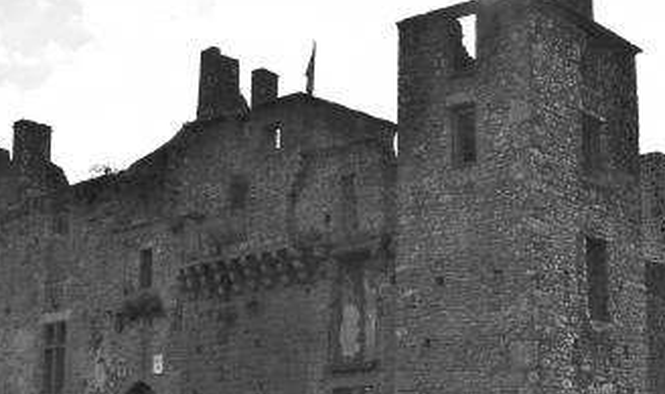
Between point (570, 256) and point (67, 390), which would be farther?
point (67, 390)

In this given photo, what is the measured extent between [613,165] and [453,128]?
370 cm

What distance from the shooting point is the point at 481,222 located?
19.8 meters

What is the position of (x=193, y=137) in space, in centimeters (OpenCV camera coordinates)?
(-373, -160, 2974)

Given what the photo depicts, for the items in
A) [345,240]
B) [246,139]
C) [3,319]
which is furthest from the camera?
[3,319]

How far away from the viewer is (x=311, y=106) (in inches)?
1059

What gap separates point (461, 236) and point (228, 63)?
13.0 meters

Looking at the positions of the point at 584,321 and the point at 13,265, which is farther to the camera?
the point at 13,265

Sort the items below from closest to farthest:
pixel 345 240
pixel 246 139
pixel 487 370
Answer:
pixel 487 370, pixel 345 240, pixel 246 139

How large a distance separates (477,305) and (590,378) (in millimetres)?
2700

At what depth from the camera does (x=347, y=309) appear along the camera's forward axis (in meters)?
23.2

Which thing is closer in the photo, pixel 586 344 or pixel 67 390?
pixel 586 344

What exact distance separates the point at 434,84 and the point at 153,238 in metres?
11.0

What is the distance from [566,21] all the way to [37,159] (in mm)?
23866

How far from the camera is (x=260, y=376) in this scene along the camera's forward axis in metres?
24.6

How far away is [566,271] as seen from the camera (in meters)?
20.0

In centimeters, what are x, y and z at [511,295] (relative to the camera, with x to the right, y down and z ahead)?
(324, 177, 1919)

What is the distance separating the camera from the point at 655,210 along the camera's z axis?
88.9ft

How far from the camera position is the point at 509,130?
65.3ft

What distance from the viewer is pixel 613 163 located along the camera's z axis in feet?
71.8

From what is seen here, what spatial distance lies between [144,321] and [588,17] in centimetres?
1398

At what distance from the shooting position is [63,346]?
31241mm

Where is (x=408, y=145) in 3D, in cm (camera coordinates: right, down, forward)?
(150, -101, 2118)
